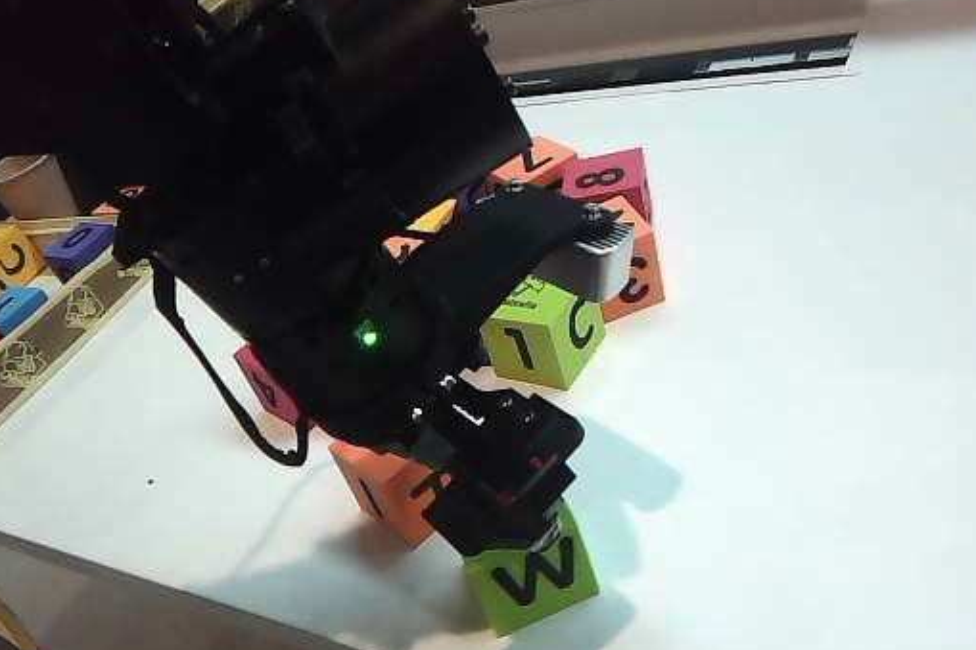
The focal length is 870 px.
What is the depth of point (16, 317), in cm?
71.9
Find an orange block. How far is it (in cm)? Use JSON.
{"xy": [392, 486], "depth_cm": 42.9}
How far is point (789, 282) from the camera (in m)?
0.50
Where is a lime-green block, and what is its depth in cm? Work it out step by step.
Position in the image: (518, 585)
Edge pixels: (477, 599), (584, 546)
Size in the image = √((584 − 477)² + (599 − 546)²) = 119 px
Actual size ≈ 5.2 cm
Depth = focal length × actual size / size in the image = 870 × 5.2 / 119 = 38.0 cm
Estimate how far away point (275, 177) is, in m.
0.24
